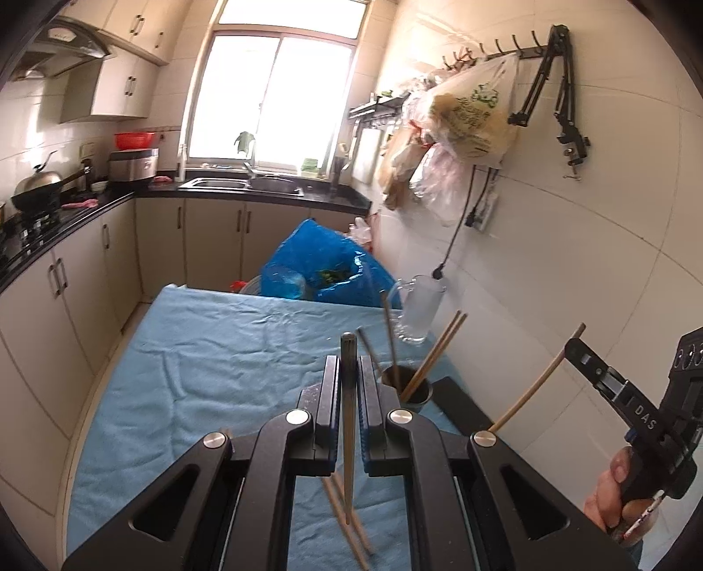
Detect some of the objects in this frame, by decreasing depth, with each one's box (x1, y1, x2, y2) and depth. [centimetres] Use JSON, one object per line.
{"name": "stainless steel sink", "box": [181, 176, 303, 196], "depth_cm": 144.3}
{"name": "white plastic bag", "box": [348, 217, 372, 250], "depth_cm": 133.6}
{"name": "blue plastic bag", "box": [261, 219, 394, 307], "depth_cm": 89.6}
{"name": "white plastic bag", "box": [409, 144, 473, 226], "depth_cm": 73.4}
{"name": "clear glass pitcher", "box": [388, 275, 446, 344], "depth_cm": 58.8}
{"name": "white plastic bag", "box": [410, 54, 518, 168], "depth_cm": 47.6}
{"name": "dark chopstick cup", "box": [381, 365, 432, 413], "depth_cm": 38.2}

